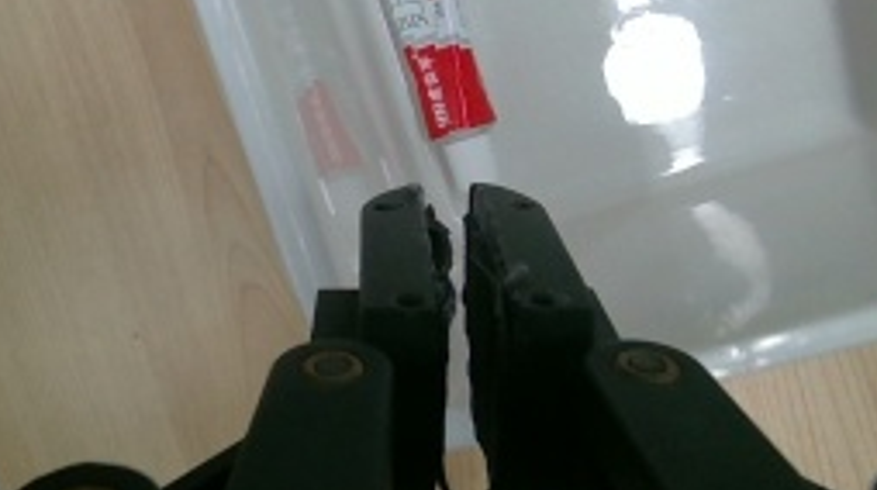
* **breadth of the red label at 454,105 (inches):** 0.7
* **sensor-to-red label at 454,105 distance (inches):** 9.1
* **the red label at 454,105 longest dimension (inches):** 1.1
